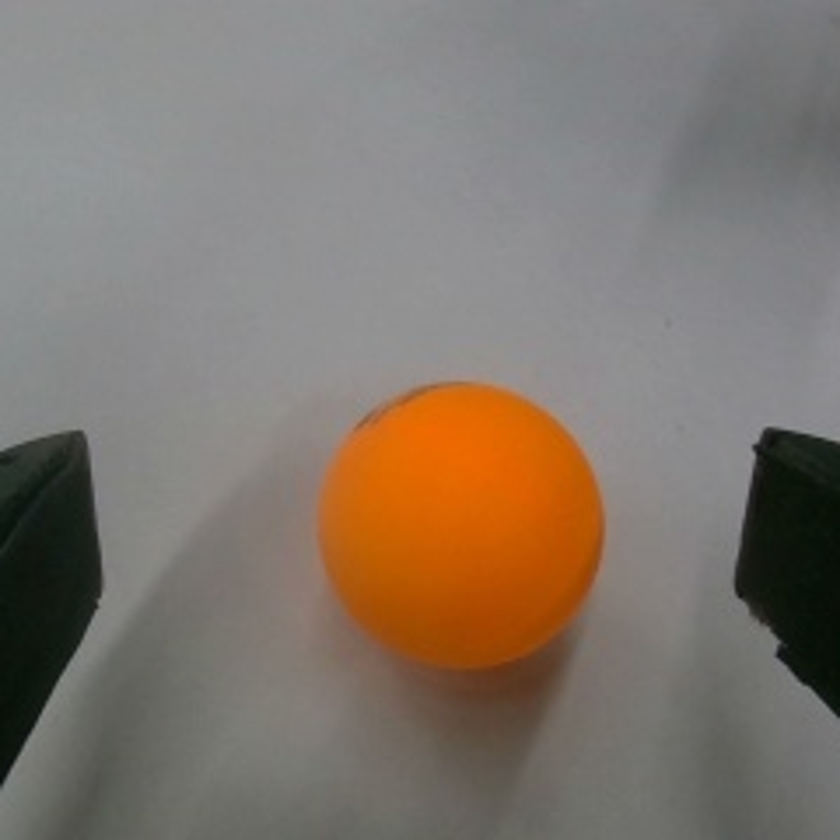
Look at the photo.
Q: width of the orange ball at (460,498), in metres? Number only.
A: 0.038
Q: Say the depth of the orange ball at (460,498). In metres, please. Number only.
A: 0.095
